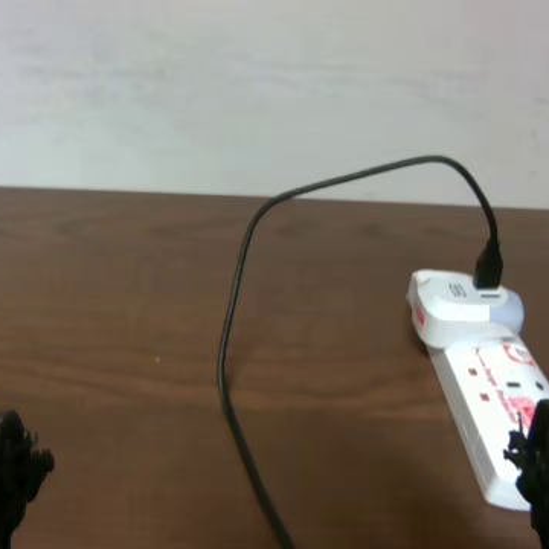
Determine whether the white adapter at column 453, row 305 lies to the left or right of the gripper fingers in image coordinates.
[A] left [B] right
[B]
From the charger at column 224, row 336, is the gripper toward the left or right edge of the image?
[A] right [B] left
[A]
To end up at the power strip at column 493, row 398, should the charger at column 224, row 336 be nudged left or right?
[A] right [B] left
[A]
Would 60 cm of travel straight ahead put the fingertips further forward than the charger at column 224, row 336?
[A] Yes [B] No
[A]
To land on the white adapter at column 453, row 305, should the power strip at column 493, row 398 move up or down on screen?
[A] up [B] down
[A]
